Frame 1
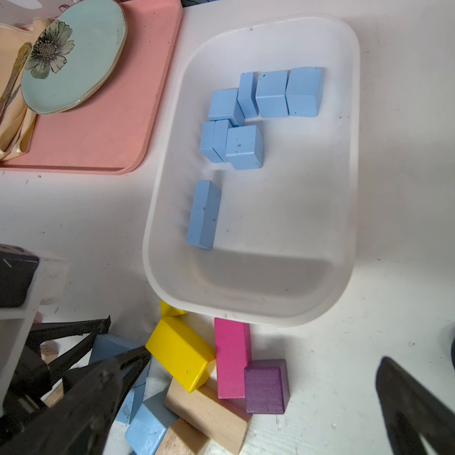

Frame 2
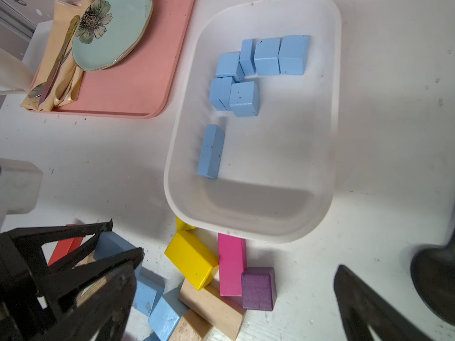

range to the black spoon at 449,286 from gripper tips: 18.8cm
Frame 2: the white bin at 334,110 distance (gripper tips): 14.7cm
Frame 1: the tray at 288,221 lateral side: Right
